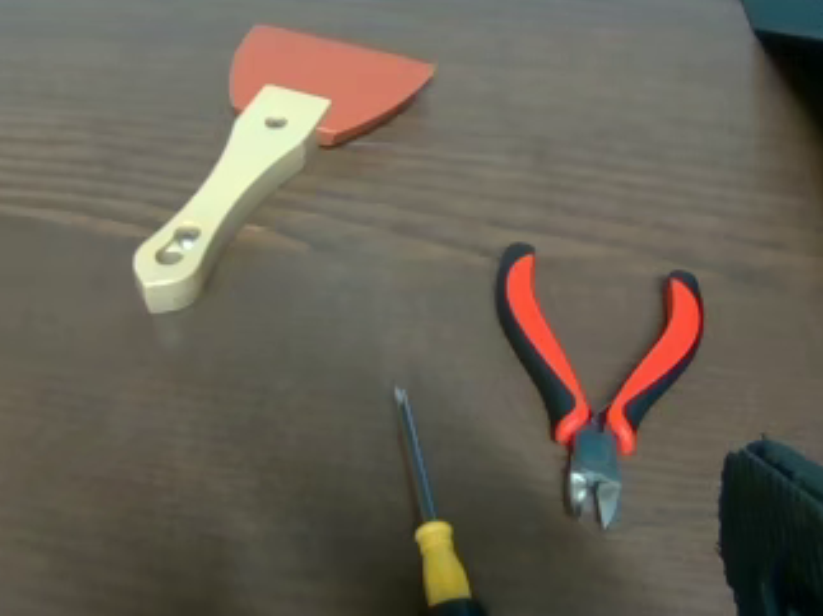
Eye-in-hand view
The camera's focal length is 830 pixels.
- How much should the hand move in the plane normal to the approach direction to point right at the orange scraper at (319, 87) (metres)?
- The gripper should go 0.001 m to the left and 0.056 m down.
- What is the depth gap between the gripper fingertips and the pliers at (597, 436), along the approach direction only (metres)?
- Roughly 0.124 m ahead of the tips.
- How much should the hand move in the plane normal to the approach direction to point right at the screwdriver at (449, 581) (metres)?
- The sideways and vertical offset from the gripper's axis to the screwdriver at (449, 581) is 0.035 m to the right and 0.118 m down.
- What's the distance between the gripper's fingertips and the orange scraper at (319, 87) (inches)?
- It measures 11.9 in.
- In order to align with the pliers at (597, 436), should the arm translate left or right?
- Should be right.
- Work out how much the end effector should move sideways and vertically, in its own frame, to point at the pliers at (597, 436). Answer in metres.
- In the gripper's frame, pointing the fingers straight at the pliers at (597, 436) calls for a shift of 0.086 m to the right and 0.108 m down.
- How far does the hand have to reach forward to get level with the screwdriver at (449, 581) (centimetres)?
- I'd say 7.9 cm.
